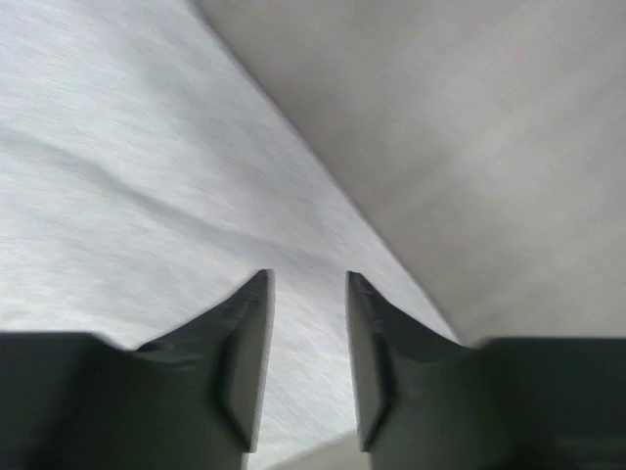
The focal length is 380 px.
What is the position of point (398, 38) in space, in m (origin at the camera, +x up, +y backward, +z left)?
(0.081, -0.157, -0.035)

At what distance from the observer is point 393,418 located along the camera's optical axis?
0.213ft

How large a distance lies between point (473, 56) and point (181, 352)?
0.157 meters

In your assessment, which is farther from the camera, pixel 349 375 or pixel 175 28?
pixel 349 375

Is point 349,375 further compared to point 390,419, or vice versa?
point 349,375

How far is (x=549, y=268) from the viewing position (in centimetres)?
18.3

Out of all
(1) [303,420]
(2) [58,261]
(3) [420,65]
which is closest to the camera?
(3) [420,65]

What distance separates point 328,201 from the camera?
0.601ft

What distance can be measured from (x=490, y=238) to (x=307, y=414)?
146 millimetres

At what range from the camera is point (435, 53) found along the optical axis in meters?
0.158

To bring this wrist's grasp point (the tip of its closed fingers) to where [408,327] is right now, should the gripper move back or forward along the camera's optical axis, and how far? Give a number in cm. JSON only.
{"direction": "back", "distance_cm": 6.0}

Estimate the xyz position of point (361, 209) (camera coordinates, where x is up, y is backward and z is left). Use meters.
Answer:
(0.012, -0.183, -0.022)

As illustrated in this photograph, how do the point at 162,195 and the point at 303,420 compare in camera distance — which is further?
the point at 303,420

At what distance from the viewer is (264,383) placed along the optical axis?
0.735 feet

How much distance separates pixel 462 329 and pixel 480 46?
0.134 meters

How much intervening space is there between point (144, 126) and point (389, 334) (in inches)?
6.09

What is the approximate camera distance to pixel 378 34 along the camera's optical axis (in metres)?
0.157

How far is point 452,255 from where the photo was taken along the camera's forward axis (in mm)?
186

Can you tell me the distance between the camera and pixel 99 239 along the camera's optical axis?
20.3 cm

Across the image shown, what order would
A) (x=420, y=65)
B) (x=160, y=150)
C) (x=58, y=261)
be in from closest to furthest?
(x=420, y=65)
(x=160, y=150)
(x=58, y=261)

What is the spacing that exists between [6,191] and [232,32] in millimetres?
146

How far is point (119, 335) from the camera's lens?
0.731 ft

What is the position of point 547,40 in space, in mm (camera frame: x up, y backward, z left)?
(78, -152, -94)

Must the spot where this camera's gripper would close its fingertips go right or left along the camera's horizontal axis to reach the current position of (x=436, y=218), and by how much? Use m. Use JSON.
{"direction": "right", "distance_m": 0.061}

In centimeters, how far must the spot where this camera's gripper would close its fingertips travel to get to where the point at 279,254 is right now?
4.9

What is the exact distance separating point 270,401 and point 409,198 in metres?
0.145

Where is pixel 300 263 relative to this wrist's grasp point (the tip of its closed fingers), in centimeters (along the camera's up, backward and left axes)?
(0.3, -4.6, 0.4)
